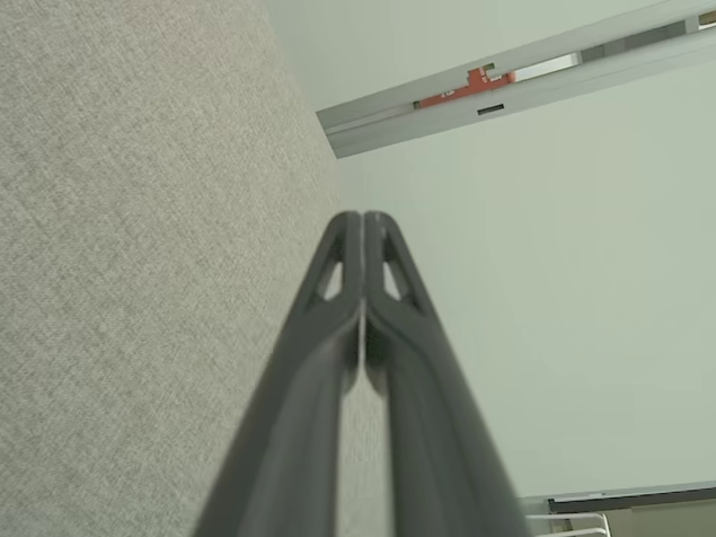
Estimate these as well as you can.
Q: Of the two, point (x=669, y=98) and point (x=710, y=411), which one is farther back?
A: Point (x=710, y=411).
Q: Which is farther away in this picture, point (x=416, y=153) or point (x=29, y=383)?
A: Point (x=416, y=153).
Q: So is point (x=485, y=280) further from the camera than 1200 mm, would you say? (Y/N)
A: N.
Q: Camera-to-point (x=617, y=433) range (millimetres)?
A: Approx. 1127 mm.
Q: Distance of point (x=38, y=318) from camera < 400 mm? (Y/N)
A: Y.
Q: Give an estimate of the distance between point (x=416, y=153) and point (x=38, y=318). Use millimetres.
A: Approx. 669 mm.
Q: Length of the straight line joining point (x=669, y=98) and point (x=485, y=280) (millimetres)?
A: Approx. 378 mm.
